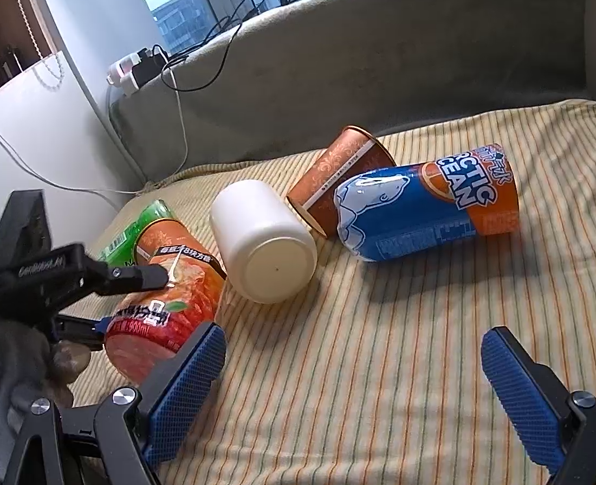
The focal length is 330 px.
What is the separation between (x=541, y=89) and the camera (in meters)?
0.321

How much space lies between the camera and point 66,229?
0.560 m

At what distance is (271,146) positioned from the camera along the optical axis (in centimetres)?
52.1

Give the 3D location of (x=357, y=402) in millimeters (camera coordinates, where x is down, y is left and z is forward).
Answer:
(95, -32, 180)

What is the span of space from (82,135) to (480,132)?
2.420 ft

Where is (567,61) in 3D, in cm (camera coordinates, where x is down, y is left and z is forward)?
(-23.9, -33.7, 27.7)

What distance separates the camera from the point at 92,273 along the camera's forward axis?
17.6 cm

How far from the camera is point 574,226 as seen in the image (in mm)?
184

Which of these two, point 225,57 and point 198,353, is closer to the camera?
point 198,353

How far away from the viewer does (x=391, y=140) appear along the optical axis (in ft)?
1.244

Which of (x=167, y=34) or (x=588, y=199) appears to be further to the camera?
(x=167, y=34)

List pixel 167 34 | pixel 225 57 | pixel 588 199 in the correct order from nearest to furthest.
pixel 588 199 → pixel 225 57 → pixel 167 34

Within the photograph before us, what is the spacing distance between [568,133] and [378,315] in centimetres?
27.1

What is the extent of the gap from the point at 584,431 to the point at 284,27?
48.6cm

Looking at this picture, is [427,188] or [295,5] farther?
[295,5]

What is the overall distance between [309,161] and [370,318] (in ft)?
0.861

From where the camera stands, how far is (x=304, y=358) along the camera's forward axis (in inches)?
8.64

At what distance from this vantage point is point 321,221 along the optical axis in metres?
0.275

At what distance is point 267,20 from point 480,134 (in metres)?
0.321

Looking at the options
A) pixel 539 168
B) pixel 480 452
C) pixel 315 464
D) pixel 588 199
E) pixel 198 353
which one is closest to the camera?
pixel 198 353

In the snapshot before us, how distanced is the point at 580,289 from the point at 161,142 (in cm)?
67.2

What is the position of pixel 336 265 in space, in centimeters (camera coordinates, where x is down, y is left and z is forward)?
(1.9, -3.1, 27.2)

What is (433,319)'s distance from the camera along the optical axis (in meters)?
0.195
